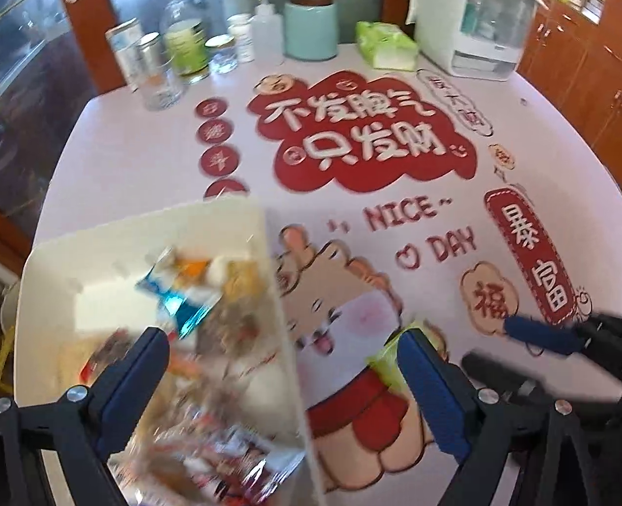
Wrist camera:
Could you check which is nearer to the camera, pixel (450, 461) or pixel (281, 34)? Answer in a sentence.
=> Looking at pixel (450, 461) and pixel (281, 34), the camera sits closer to pixel (450, 461).
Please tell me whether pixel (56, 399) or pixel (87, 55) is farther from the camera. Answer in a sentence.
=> Comparing how far pixel (56, 399) and pixel (87, 55) are from the camera, the farther is pixel (87, 55).
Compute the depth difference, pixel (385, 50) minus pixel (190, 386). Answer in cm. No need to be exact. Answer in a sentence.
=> In this image, pixel (385, 50) is behind pixel (190, 386) by roughly 27 cm.
